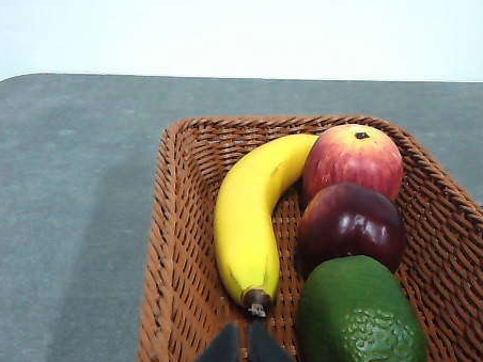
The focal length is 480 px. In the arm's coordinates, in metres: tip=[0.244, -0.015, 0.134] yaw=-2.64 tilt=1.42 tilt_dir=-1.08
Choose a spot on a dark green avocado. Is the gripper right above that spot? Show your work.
Dark green avocado: at (362, 330)
Where the gripper would land: below the picture
Error right in the picture ≈ 0.051 m
Error up in the picture ≈ 0.067 m
Picture right, in the arm's axes = (cos(yaw), sin(yaw)) = (cos(-2.64), sin(-2.64)) = (-0.877, -0.481)
Picture up, in the arm's axes = (-sin(yaw), cos(yaw)) = (0.481, -0.877)
Move = error right × picture right + error up × picture up = 0.051 × (-0.877, -0.481) + 0.067 × (0.481, -0.877) = (-0.012, -0.083) m
Target = tip + move = (0.244, -0.015) + (-0.012, -0.083) = (0.232, -0.098) m
Distance to move = √((-0.012)² + (-0.083)²) = 0.084 m
Lined up (within 0.02 m)? 0.084 ≥ 0.02, so no
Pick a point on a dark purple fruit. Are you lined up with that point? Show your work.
Dark purple fruit: at (352, 222)
Where the gripper would land: below the picture
Error right in the picture ≈ 0.061 m
Error up in the picture ≈ 0.145 m
Picture right, in the arm's axes = (cos(yaw), sin(yaw)) = (cos(-2.64), sin(-2.64)) = (-0.877, -0.481)
Picture up, in the arm's axes = (-sin(yaw), cos(yaw)) = (0.481, -0.877)
Move = error right × picture right + error up × picture up = 0.061 × (-0.877, -0.481) + 0.145 × (0.481, -0.877) = (0.016, -0.157) m
Target = tip + move = (0.244, -0.015) + (0.016, -0.157) = (0.260, -0.172) m
Distance to move = √(0.016² + (-0.157)²) = 0.158 m
Lined up (within 0.02 m)? 0.158 ≥ 0.02, so no
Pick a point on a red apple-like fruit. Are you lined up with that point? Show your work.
Red apple-like fruit: at (354, 159)
Where the gripper would land: below the picture
Error right in the picture ≈ 0.073 m
Error up in the picture ≈ 0.206 m
Picture right, in the arm's axes = (cos(yaw), sin(yaw)) = (cos(-2.64), sin(-2.64)) = (-0.877, -0.481)
Picture up, in the arm's axes = (-sin(yaw), cos(yaw)) = (0.481, -0.877)
Move = error right × picture right + error up × picture up = 0.073 × (-0.877, -0.481) + 0.206 × (0.481, -0.877) = (0.035, -0.216) m
Target = tip + move = (0.244, -0.015) + (0.035, -0.216) = (0.279, -0.231) m
Distance to move = √(0.035² + (-0.216)²) = 0.219 m
Lined up (within 0.02 m)? 0.219 ≥ 0.02, so no
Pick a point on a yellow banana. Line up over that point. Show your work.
Yellow banana: at (249, 220)
Where the gripper would land: below the picture
Error right in the picture ≈ 0.004 m
Error up in the picture ≈ 0.161 m
Picture right, in the arm's axes = (cos(yaw), sin(yaw)) = (cos(-2.64), sin(-2.64)) = (-0.877, -0.481)
Picture up, in the arm's axes = (-sin(yaw), cos(yaw)) = (0.481, -0.877)
Move = error right × picture right + error up × picture up = 0.004 × (-0.877, -0.481) + 0.161 × (0.481, -0.877) = (0.074, -0.143) m
Target = tip + move = (0.244, -0.015) + (0.074, -0.143) = (0.318, -0.158) m
Distance to move = √(0.074² + (-0.143)²) = 0.161 m
Already lined up (within 0.02 m)? 0.161 ≥ 0.02, so no
